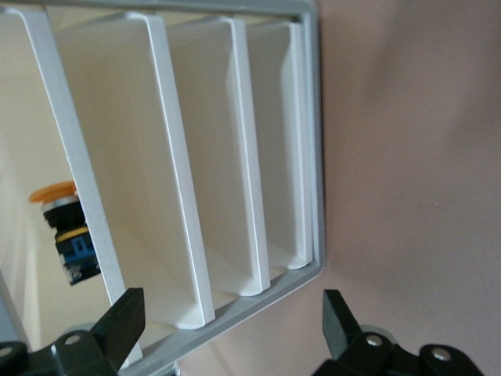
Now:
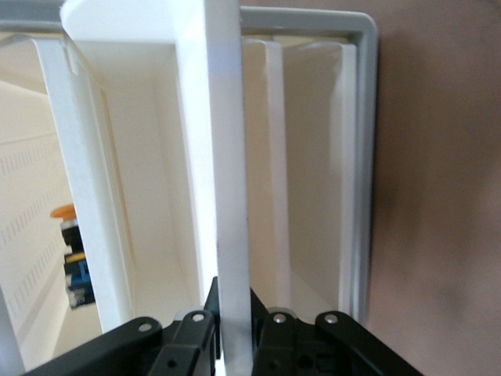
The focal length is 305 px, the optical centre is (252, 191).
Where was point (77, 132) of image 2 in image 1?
[70, 107]
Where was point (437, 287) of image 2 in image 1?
[381, 215]
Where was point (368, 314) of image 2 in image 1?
[326, 258]
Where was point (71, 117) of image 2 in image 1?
[63, 91]
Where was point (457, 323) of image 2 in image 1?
[398, 238]
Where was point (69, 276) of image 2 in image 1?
[62, 255]
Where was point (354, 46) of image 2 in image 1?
[300, 25]
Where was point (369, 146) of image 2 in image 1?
[318, 111]
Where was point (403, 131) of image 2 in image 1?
[344, 96]
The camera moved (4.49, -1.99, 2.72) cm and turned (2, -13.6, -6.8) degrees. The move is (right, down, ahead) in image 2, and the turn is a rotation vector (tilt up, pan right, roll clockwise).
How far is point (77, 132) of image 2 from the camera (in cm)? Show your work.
Same point in image 1: (70, 107)
Lens distortion: small
Corrected for the turn = (70, 107) rotated by (-2, 13.6, 6.8) degrees = (167, 111)
Shift in x = 167 - 77 = 90 px
Pixels from centre = 167 - 252 = -85 px
Depth = (focal length * move right - pixels from centre * move ahead) / shift = (305 * 4.49 - (-85) * 2.72) / 90 = (1369.45 - (-231.2)) / 90 = 1600.65 / 90 = 17.8 cm
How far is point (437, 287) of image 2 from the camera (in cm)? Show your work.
Same point in image 1: (381, 215)
Lens distortion: small
Corrected for the turn = (381, 215) rotated by (-2, 13.6, 6.8) degrees = (473, 252)
Shift in x = 473 - 437 = 36 px
Pixels from centre = 473 - 252 = 221 px
Depth = (focal length * move right - pixels from centre * move ahead) / shift = (305 * 4.49 - 221 * 2.72) / 36 = (1369.45 - 601.12) / 36 = 768.33 / 36 = 21.3 cm
